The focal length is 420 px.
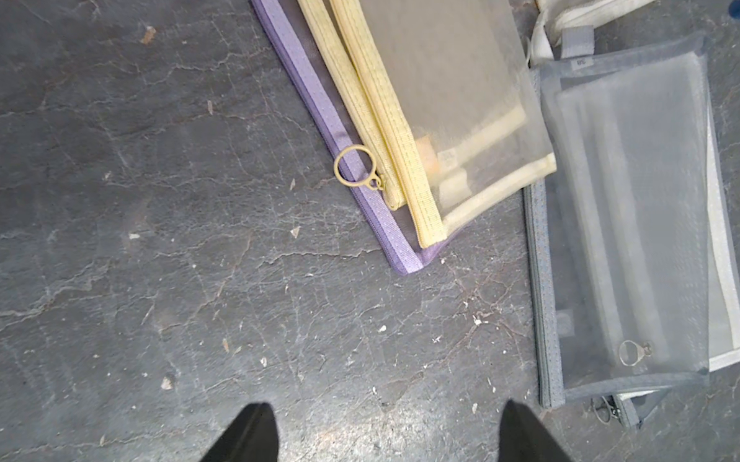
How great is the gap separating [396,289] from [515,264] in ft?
0.32

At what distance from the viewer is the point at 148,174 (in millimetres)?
205

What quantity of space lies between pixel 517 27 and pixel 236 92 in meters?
0.20

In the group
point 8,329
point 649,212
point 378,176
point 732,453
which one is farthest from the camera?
point 732,453

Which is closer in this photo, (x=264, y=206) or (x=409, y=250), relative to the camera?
(x=264, y=206)

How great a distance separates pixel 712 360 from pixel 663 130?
0.16 m

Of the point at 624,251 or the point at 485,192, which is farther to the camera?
the point at 624,251

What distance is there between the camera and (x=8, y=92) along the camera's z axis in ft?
0.61

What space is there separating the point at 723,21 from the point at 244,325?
0.52 meters

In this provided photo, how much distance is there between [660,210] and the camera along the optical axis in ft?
0.96

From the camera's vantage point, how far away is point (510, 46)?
0.30 m

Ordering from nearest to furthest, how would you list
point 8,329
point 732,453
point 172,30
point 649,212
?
point 8,329 → point 172,30 → point 649,212 → point 732,453

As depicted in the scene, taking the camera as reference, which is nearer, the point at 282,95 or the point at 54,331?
the point at 54,331

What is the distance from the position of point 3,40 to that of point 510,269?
11.67 inches

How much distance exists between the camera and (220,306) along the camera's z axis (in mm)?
215

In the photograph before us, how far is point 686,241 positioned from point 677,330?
6.1 cm

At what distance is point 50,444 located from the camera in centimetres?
18.4

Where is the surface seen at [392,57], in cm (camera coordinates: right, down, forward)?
(1.5, -10.0, 26.2)

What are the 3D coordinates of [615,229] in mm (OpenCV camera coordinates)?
(178, 0, 298)

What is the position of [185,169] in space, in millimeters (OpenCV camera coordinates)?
(-92, -28, 212)

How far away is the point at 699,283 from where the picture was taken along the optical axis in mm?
292

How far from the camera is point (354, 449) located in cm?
24.0

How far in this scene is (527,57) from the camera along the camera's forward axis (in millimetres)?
298
